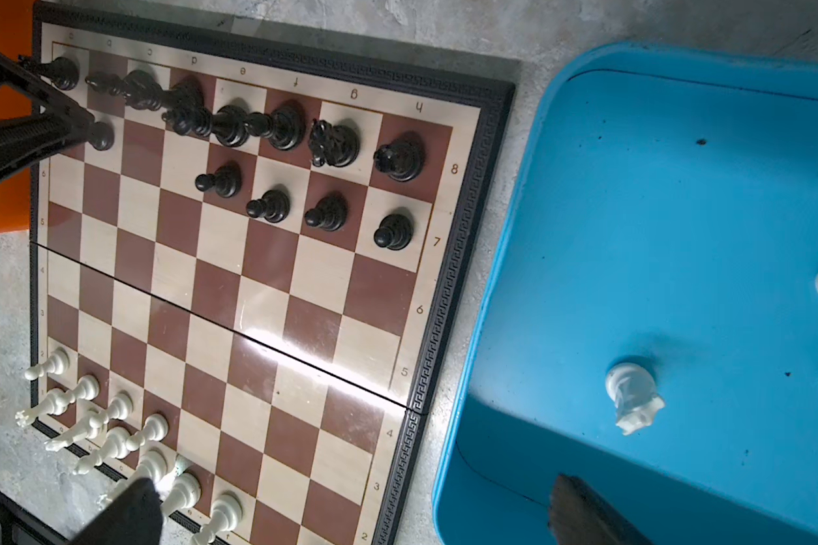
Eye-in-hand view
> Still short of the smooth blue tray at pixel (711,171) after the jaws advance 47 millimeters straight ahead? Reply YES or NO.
YES
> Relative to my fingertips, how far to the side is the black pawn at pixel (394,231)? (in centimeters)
Probably 2.1 centimeters to the right.
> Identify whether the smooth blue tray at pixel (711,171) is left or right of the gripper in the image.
Pretty sure it's right.
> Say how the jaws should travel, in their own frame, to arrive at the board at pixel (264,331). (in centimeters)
Using the gripper's own axes, the move from the fingertips to the board at pixel (264,331) is 4.6 centimeters to the left, 5.8 centimeters down and 13.6 centimeters forward.
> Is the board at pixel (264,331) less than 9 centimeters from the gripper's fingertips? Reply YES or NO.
NO
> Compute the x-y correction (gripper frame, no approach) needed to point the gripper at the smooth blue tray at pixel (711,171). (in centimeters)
It's 13.7 centimeters to the right and 3.8 centimeters up in the gripper's frame.
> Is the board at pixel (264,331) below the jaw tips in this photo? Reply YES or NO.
NO.
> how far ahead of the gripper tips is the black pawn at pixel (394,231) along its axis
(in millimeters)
113 millimeters ahead.
